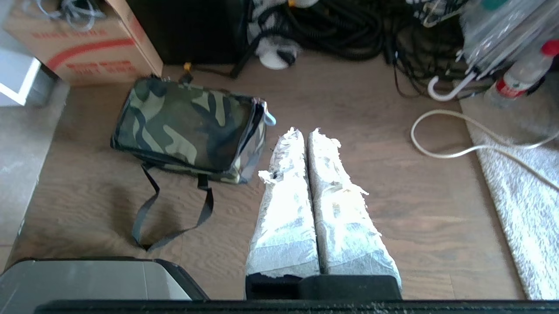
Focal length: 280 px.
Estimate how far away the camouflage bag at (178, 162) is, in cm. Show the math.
True size ≈ 42.1 cm
Edge pixels: (143, 248), (209, 90)
Apparent size = √((209 − 143)² + (248 − 90)²) = 171 px
Depth = focal length × true size / apparent size = 280 × 42.1 / 171 = 68.9 cm
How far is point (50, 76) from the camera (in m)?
0.920
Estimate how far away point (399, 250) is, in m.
0.651
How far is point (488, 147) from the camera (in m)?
0.729
